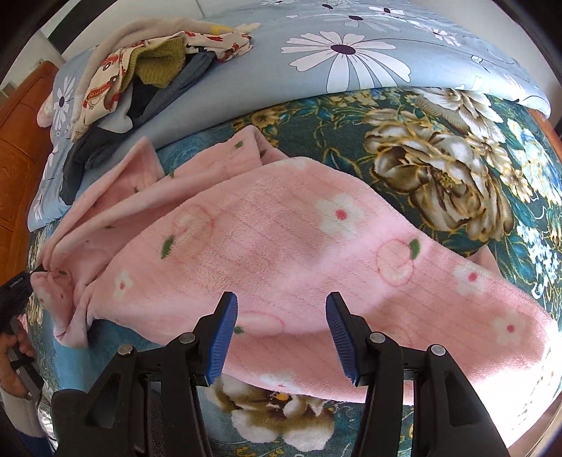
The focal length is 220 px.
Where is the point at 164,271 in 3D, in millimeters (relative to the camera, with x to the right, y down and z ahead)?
(-89, 23, 148)

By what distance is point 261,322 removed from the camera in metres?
0.145

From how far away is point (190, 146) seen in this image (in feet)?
0.985

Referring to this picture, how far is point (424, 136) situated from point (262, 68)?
0.869 ft

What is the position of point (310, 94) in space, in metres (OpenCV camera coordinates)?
(0.045, -0.218, 0.265)

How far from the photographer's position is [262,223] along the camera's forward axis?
5.73 inches

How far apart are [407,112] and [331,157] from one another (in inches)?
6.11

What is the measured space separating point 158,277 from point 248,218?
0.085 meters

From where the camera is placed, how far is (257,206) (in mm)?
148

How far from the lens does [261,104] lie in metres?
0.275

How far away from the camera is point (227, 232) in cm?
14.6

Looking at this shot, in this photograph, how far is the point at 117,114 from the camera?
0.244 m

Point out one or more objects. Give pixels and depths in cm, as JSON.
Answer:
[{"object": "pink fleece garment", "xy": [288, 246], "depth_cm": 14.3}]

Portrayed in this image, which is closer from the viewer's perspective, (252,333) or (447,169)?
(252,333)

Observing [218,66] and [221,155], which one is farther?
[218,66]

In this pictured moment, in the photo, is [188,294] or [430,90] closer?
[188,294]

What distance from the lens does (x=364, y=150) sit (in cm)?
22.8

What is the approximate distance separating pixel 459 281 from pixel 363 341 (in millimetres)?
136
